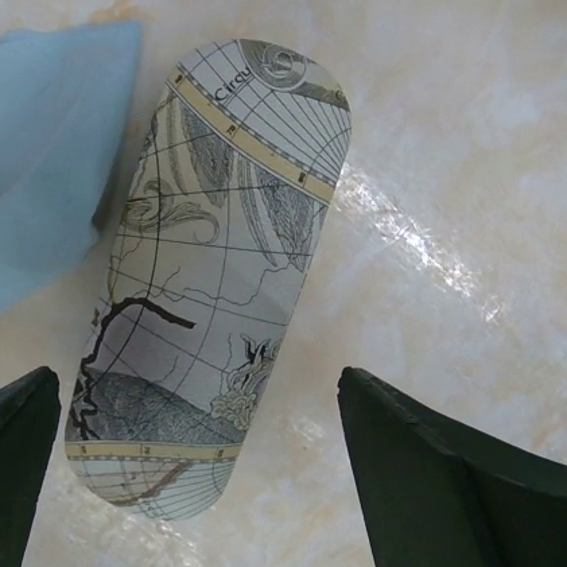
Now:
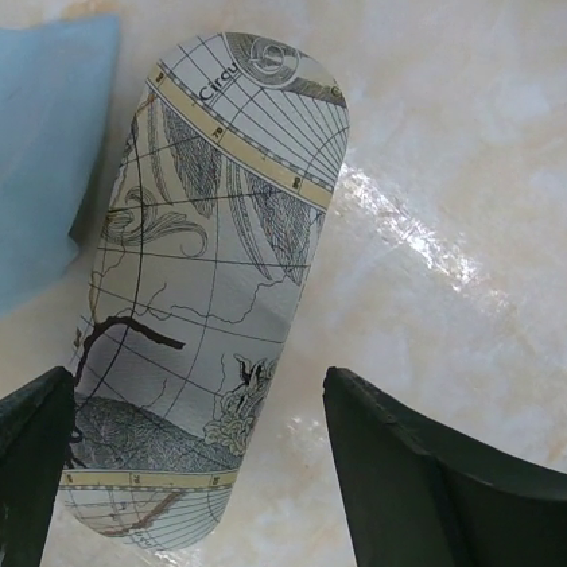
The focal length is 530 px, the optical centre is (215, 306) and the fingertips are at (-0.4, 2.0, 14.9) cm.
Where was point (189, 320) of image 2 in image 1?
[200, 302]
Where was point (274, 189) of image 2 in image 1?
[281, 183]
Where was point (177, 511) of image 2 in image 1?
[183, 481]
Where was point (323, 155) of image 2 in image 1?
[327, 153]
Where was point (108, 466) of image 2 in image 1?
[120, 438]
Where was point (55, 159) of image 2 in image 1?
[81, 151]
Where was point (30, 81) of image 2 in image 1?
[58, 80]
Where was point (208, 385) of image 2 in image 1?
[215, 363]
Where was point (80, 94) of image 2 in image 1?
[103, 93]
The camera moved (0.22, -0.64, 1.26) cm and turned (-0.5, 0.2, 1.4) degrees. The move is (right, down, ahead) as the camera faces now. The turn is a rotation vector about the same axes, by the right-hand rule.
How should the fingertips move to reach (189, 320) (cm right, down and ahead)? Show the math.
In image 1: (200, 302)
Lens distortion: small
Corrected for the turn = (200, 302) rotated by (0.5, -0.2, -1.4) degrees = (198, 298)
Disparity in y = 298 - 320 = -22 px
Pixels from centre = 298 - 306 = -8 px
Depth = (focal length * move down - pixels from centre * move ahead) / disparity = (530 * (-0.64) - (-8) * 1.26) / (-22) = (-339.2 - (-10.08)) / (-22) = -329.12 / (-22) = 15.0 cm
Right of the camera = (x - centre x) * depth / focal length = (189 - 215) * 15.0 / 530 = -0.7 cm
Down from the camera = (y - centre y) * depth / focal length = (320 - 306) * 15.0 / 530 = 0.4 cm
From the fingertips = (right, down, depth) - fingertips = (-0.7, 0.4, 15.0) - (-0.4, 2.0, 14.9) = (-0.3, -1.6, 0.1) cm
If I closed now, would that point be between the fingertips? maybe
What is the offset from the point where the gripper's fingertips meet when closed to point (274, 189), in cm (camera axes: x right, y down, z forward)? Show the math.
In image 1: (281, 183)
Lens distortion: small
Corrected for the turn = (281, 183) rotated by (0.5, -0.2, -1.4) degrees = (276, 177)
Disparity in y = 177 - 189 = -12 px
Pixels from centre = 177 - 306 = -129 px
Depth = (focal length * move down - pixels from centre * move ahead) / disparity = (530 * (-0.64) - (-129) * 1.26) / (-12) = (-339.2 - (-162.54)) / (-12) = -176.66 / (-12) = 14.7 cm
Right of the camera = (x - centre x) * depth / focal length = (274 - 215) * 14.7 / 530 = 1.6 cm
Down from the camera = (y - centre y) * depth / focal length = (189 - 306) * 14.7 / 530 = -3.2 cm
From the fingertips = (right, down, depth) - fingertips = (1.6, -3.2, 14.7) - (-0.4, 2.0, 14.9) = (2.0, -5.2, -0.2) cm
If I closed now, would that point be between the fingertips? no
